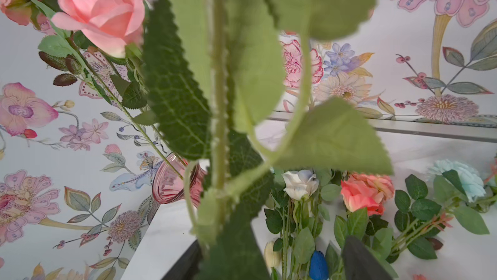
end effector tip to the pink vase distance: 33.8cm
